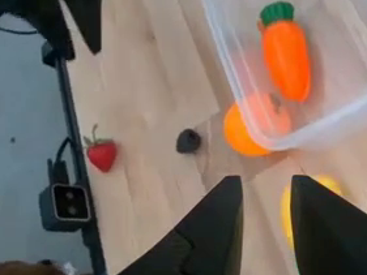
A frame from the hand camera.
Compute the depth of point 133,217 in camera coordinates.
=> ~46.6 cm.
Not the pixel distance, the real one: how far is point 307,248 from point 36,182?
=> ~213.0 cm.
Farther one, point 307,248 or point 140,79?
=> Point 140,79.
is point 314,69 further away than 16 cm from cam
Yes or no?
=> Yes.
